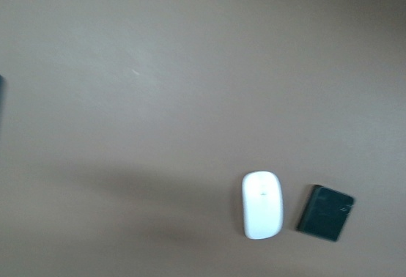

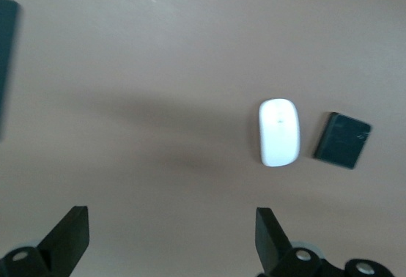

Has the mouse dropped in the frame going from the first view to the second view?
No
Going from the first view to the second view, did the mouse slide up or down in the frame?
Up
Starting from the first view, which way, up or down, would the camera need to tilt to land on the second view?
Down
